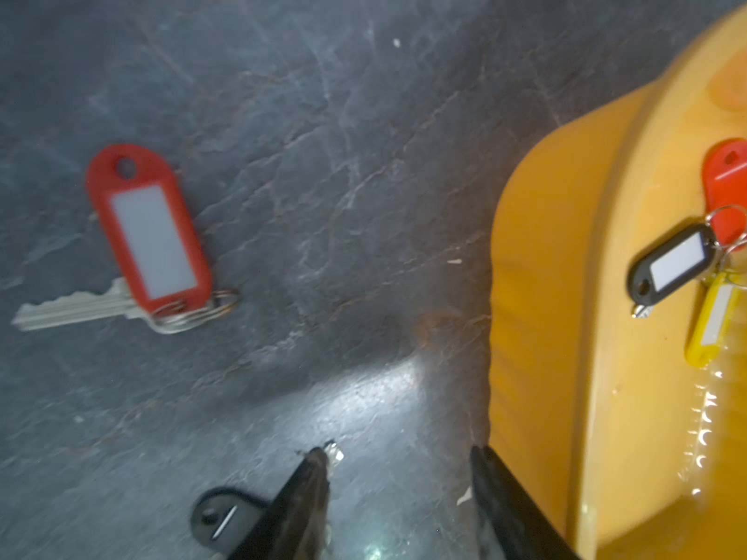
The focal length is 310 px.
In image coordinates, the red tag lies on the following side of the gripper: right.
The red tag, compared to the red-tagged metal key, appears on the right side in the image.
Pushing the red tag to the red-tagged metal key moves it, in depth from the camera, closer
